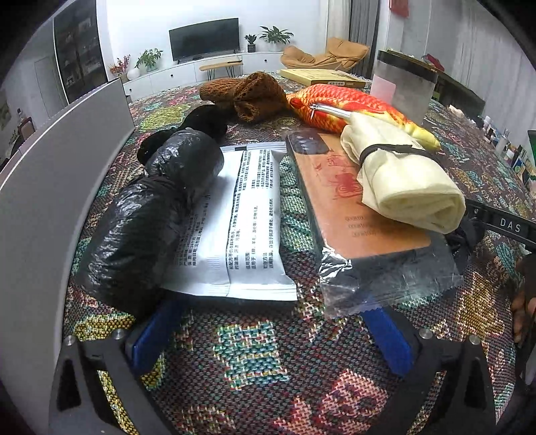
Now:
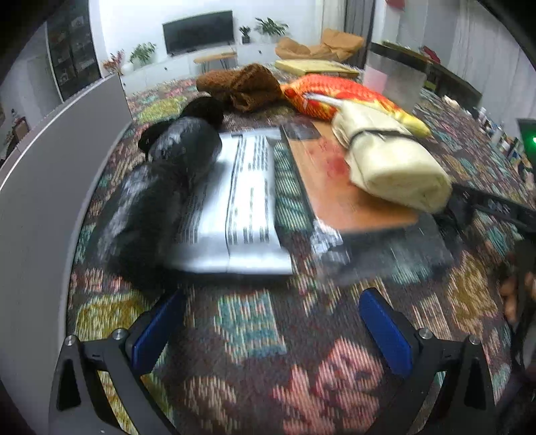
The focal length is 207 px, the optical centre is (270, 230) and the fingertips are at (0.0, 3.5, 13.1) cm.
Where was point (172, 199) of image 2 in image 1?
[169, 219]
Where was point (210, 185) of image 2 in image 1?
[211, 203]
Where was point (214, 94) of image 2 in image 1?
[217, 103]
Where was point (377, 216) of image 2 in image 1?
[387, 239]
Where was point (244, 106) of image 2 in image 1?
[248, 117]
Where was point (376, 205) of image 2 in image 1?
[387, 226]
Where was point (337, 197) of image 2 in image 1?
[346, 217]
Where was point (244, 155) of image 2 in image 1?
[247, 171]
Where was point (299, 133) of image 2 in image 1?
[306, 146]
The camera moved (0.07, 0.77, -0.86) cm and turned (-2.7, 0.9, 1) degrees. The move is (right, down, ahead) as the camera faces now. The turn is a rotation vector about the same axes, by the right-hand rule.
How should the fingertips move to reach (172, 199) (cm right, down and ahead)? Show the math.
Match in image 1: (169, 219)
Lens distortion: too large to triangulate
Depth: about 9.8 cm
Right of the camera: about -5.1 cm
Down from the camera: about -1.6 cm
Offset = (right, down, depth) - fingertips = (-5.1, -1.6, 9.8) - (0.0, 3.5, 13.1) = (-5.1, -5.1, -3.3) cm
Is that point where the fingertips would close? no
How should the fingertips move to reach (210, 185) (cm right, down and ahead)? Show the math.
Match in image 1: (211, 203)
Lens distortion: small
Without the rotation = (211, 203) rotated by (2.7, -0.9, -1) degrees = (206, 194)
Parallax in y = 194 - 185 = 9 px, too small to triangulate
Depth: about 13.7 cm
Right of the camera: about -4.2 cm
Down from the camera: about -3.1 cm
Offset = (right, down, depth) - fingertips = (-4.2, -3.1, 13.7) - (0.0, 3.5, 13.1) = (-4.2, -6.6, 0.6) cm
Is that point where the fingertips would close? no
